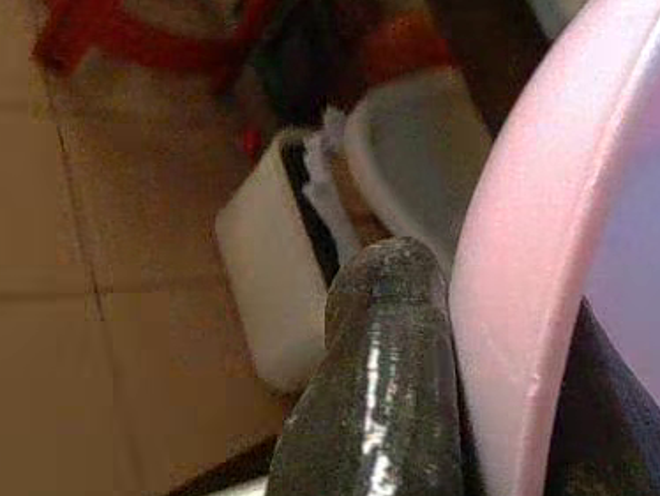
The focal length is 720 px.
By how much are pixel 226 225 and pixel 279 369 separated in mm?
226

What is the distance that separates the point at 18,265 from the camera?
0.884 m

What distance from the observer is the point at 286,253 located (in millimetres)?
872

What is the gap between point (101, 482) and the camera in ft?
2.706

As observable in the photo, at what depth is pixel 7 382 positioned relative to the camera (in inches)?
32.83

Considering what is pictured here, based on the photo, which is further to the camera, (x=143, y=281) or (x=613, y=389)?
(x=143, y=281)

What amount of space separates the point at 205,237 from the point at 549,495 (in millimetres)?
1005

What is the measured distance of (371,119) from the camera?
925mm

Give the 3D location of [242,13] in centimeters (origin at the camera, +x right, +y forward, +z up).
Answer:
(-13.0, 107.3, 35.3)

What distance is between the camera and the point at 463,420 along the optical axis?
2.63 inches

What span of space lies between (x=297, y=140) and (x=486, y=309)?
2.857 ft

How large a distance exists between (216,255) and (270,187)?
0.185m

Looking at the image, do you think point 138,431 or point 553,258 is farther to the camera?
point 138,431

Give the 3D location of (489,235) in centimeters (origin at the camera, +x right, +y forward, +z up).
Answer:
(1.6, 7.2, 0.1)

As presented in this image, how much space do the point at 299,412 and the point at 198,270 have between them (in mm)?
960

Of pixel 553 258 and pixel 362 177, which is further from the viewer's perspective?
pixel 362 177

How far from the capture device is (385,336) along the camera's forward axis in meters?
0.069

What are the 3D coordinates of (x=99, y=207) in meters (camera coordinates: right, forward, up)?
(-0.301, 0.966, 0.055)

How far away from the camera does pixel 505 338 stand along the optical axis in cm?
6.2

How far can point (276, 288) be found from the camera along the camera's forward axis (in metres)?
0.891
